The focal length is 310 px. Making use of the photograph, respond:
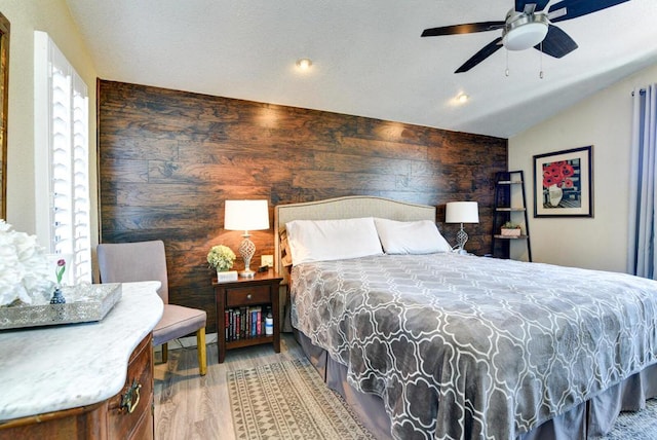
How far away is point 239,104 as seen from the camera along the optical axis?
3148 mm

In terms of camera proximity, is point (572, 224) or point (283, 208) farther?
point (572, 224)

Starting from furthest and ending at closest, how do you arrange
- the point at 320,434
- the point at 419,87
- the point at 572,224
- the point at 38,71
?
the point at 572,224, the point at 419,87, the point at 320,434, the point at 38,71

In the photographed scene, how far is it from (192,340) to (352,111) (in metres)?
3.02

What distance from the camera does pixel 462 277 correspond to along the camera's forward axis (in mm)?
2145

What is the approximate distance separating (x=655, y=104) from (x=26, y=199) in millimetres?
5319

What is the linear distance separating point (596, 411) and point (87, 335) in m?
2.32

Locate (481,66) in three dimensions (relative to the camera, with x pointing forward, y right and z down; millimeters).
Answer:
(3094, 1552, -1552)

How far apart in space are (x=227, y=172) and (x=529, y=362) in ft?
9.23

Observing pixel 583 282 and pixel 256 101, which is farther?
pixel 256 101

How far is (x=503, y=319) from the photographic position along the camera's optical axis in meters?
1.33

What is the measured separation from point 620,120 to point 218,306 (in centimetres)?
491

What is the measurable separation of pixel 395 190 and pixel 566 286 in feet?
7.92

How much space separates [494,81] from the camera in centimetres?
339

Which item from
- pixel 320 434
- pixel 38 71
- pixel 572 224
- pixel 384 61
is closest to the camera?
pixel 38 71

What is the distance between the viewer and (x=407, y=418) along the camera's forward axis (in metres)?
1.29

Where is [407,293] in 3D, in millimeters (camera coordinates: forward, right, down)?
(1713, 440, 411)

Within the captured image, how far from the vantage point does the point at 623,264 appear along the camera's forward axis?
12.0 ft

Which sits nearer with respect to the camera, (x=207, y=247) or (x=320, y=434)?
(x=320, y=434)

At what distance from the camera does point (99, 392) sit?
1.88 ft

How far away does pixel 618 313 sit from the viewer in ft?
5.38

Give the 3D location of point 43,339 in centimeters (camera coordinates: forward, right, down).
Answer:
(79, -74, 31)

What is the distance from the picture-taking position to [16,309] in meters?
0.85
